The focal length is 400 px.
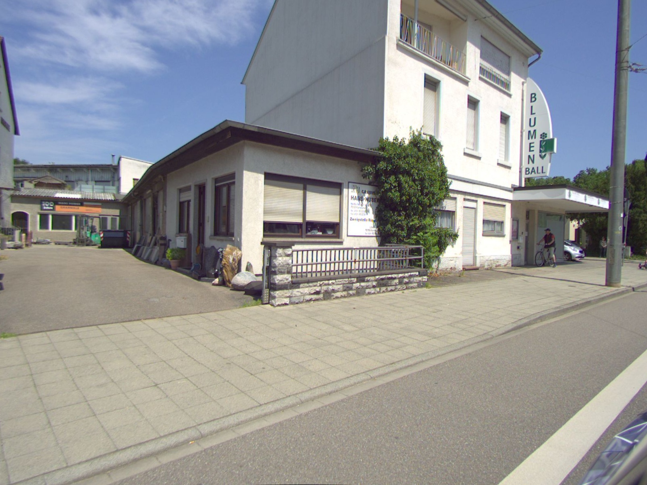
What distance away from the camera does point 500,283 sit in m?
12.4

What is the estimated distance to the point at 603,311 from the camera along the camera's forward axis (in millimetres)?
8856

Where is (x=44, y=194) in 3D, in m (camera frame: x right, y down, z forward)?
(-21.52, -3.60, 29.97)

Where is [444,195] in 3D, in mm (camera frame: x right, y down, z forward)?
(4391, -1637, 14843)

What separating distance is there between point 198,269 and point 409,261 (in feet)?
17.9

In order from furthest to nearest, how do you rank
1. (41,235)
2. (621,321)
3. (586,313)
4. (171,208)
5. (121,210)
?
(121,210), (41,235), (171,208), (586,313), (621,321)

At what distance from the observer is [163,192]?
1541 centimetres

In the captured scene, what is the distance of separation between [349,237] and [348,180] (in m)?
1.52

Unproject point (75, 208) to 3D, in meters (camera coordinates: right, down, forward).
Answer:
(-19.21, -2.50, 30.18)

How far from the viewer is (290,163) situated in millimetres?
9869

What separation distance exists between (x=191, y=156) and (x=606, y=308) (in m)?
10.8

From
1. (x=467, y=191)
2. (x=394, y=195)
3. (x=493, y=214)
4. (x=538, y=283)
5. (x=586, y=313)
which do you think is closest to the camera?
(x=586, y=313)

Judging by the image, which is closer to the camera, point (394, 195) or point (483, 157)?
point (394, 195)

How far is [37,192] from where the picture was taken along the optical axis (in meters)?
30.4

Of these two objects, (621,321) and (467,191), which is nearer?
(621,321)

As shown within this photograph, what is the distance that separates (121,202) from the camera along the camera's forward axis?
31865 mm

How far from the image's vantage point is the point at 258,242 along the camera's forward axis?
30.5 feet

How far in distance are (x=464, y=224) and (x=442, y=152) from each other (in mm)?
2960

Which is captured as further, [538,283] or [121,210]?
[121,210]

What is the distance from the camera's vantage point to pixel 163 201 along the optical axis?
15.4m

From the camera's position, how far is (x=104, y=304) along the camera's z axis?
6.55m

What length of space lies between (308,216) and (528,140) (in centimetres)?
1370

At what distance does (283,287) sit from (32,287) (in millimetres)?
5299
